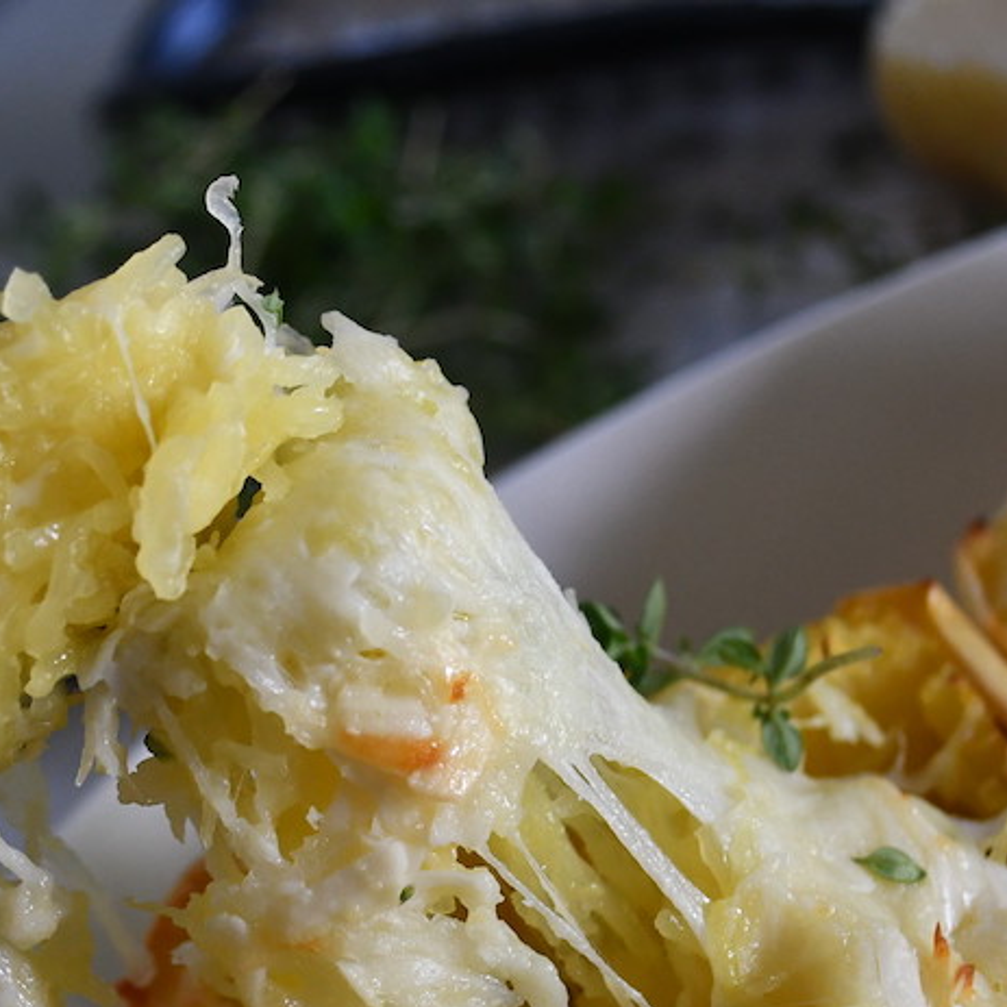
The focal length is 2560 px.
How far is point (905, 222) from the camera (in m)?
0.382
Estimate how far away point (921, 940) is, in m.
0.233
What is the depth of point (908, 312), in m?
0.304
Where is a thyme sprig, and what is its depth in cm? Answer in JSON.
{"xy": [723, 666], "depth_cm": 25.9}
